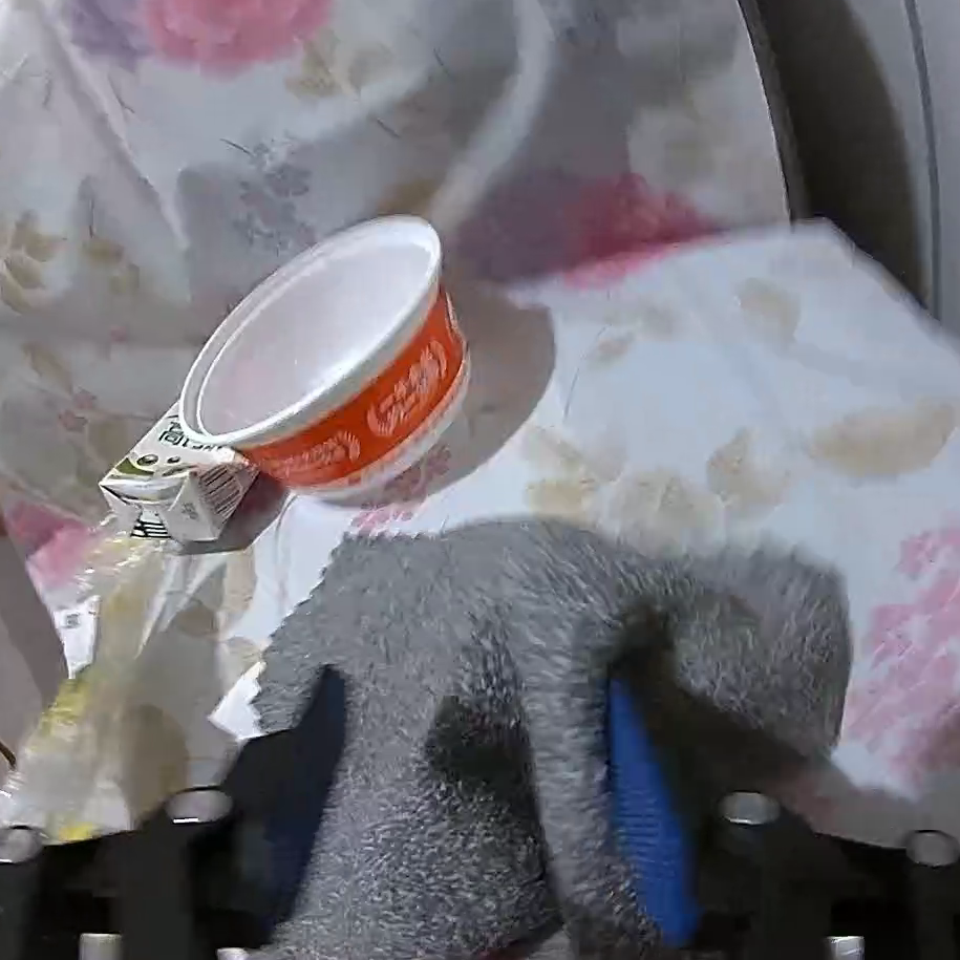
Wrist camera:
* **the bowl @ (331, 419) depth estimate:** 25 cm
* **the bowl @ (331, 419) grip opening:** 11 cm
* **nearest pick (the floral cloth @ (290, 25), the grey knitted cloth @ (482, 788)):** the grey knitted cloth
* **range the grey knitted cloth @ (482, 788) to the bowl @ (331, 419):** 16 cm
